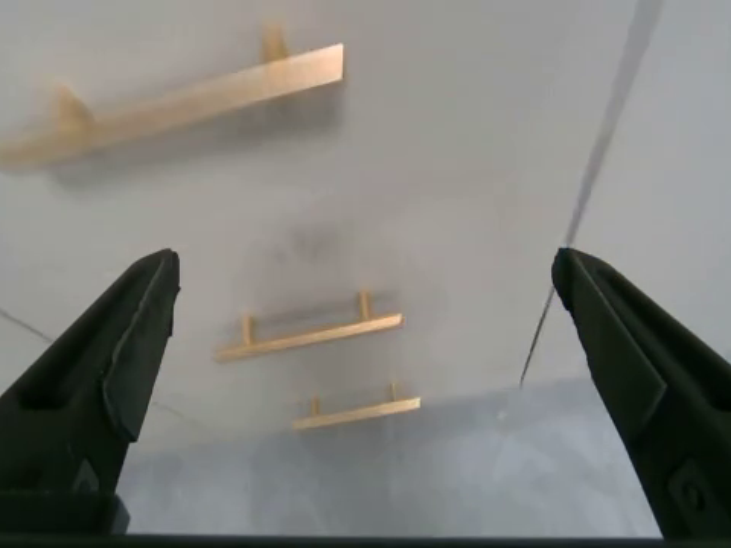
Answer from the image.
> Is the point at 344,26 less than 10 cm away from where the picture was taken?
no
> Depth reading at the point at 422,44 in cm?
~20.5 cm
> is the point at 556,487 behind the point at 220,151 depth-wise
yes
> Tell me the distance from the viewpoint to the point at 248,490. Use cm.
~79.0 cm
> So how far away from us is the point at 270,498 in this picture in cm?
~77.6 cm
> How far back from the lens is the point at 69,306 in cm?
~30.2 cm
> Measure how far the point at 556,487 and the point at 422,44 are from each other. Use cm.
~67.4 cm
